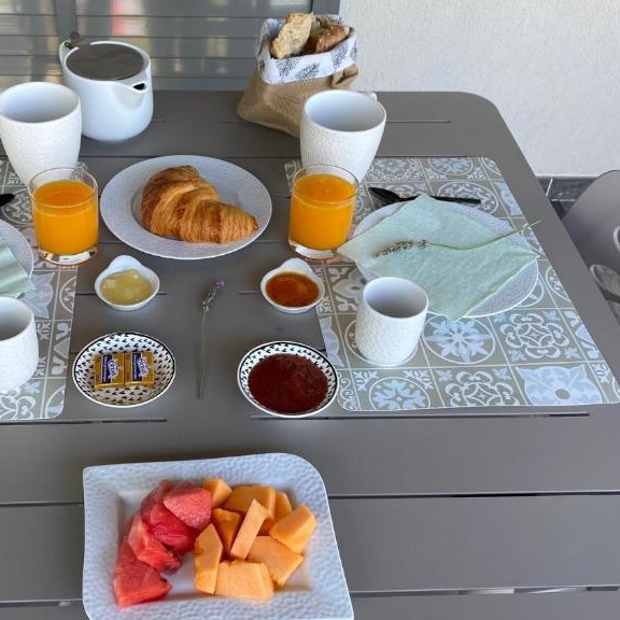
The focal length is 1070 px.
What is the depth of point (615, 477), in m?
1.083
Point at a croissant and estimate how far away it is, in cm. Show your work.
Location: (191, 209)
Opposite edges: (143, 191), (254, 231)
Size in the image = sqrt((254 - 143)**2 + (231 - 191)**2) = 118 px
Actual size ~ 14.3 cm
Distance from the camera = focal length * actual size / size in the image = 1070 * 14.3 / 118 = 129.7 cm
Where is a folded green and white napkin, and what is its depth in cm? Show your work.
Location: (436, 262)
Opposite edges: (350, 239), (519, 270)
Size in the image = sqrt((519 - 350)**2 + (270 - 239)**2) = 172 px
Actual size ~ 20.9 cm
Distance from the camera = focal length * actual size / size in the image = 1070 * 20.9 / 172 = 130.0 cm
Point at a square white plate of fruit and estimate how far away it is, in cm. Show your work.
Location: (212, 541)
Opposite edges: (86, 535), (337, 546)
Size in the image = sqrt((337 - 86)**2 + (546 - 535)**2) = 251 px
Actual size ~ 23.2 cm
Distance from the camera = focal length * actual size / size in the image = 1070 * 23.2 / 251 = 98.9 cm
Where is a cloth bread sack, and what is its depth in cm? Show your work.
Location: (294, 80)
Opposite edges: (238, 115), (356, 41)
Size in the image = sqrt((356 - 238)**2 + (115 - 41)**2) = 139 px
Actual size ~ 18.8 cm
Distance from the camera = focal length * actual size / size in the image = 1070 * 18.8 / 139 = 144.7 cm
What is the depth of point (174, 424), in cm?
111.1
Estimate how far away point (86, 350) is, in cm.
116.7
